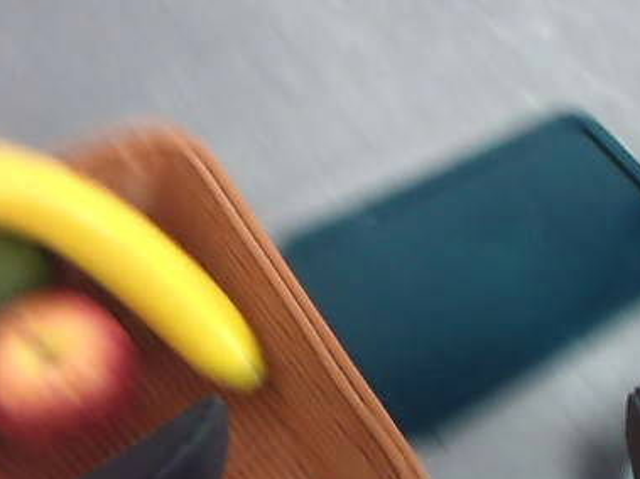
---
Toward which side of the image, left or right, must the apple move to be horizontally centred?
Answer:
right
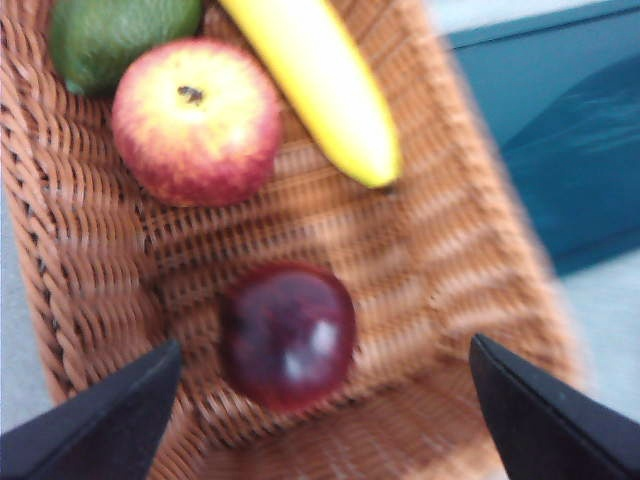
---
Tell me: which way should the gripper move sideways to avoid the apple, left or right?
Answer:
right
